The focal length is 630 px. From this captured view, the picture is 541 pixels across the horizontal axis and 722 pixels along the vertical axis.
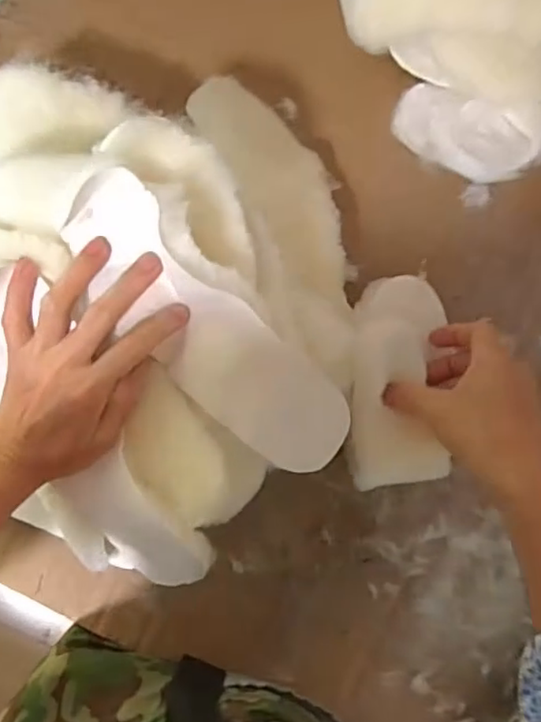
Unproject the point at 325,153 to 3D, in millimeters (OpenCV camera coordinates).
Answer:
(39, -160, 510)

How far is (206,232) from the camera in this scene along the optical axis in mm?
378

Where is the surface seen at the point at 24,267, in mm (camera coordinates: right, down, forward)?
(-152, -57, 371)

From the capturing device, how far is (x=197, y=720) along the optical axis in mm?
385

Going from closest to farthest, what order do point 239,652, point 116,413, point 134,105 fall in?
1. point 116,413
2. point 134,105
3. point 239,652

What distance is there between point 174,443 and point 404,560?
8.71 inches

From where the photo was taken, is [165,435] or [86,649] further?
[86,649]

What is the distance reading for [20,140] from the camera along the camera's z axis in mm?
404

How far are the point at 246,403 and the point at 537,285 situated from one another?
0.904 feet

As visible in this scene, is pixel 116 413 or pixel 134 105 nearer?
pixel 116 413

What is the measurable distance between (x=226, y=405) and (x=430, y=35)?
1.010 ft

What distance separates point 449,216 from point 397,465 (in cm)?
20.2

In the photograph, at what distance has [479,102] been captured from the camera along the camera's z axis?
19.61 inches

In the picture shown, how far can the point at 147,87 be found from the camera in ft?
1.661

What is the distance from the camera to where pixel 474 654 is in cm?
50.2

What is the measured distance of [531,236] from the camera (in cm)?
53.4

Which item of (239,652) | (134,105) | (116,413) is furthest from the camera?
(239,652)

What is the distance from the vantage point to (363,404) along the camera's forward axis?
469 millimetres

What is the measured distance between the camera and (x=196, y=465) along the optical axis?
39.2cm

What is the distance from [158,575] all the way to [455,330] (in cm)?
27.4

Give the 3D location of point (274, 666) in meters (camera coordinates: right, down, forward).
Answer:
(0.001, 0.241, 0.491)

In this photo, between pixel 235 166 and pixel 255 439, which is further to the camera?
pixel 235 166

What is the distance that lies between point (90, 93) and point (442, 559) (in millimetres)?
428
